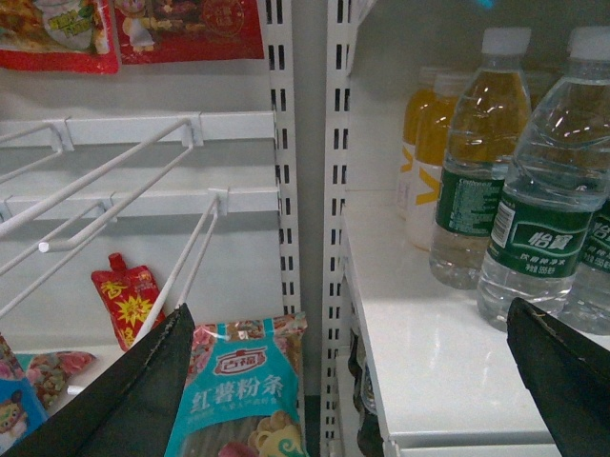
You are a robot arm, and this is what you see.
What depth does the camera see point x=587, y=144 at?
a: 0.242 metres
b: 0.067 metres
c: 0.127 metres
a
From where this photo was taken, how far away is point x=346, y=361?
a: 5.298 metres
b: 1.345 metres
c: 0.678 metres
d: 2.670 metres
c
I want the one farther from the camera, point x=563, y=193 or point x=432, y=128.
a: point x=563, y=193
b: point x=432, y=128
b
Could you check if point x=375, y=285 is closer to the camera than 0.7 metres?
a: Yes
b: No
a
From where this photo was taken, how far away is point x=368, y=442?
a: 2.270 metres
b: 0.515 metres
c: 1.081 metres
b
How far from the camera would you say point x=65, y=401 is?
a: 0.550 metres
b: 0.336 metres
a
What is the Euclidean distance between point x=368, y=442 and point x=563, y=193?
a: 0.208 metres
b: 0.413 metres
b
